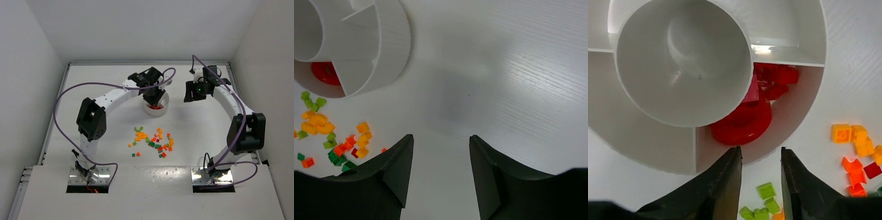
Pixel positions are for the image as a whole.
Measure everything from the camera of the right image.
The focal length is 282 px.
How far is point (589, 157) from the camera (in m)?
0.262
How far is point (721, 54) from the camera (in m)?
0.219
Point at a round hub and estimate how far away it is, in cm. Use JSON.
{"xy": [684, 61], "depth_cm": 21.6}
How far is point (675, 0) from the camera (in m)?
0.127
